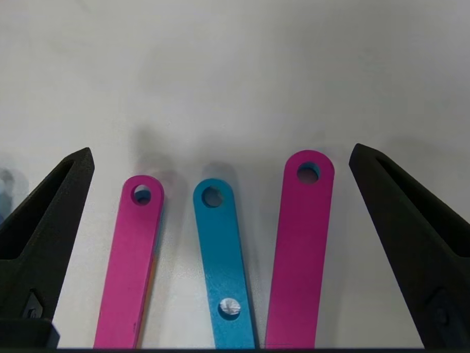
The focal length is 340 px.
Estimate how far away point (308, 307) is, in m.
0.135
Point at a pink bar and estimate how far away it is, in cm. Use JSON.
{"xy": [304, 197], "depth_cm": 13.7}
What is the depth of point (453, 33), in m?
0.136
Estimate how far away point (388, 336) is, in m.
0.140
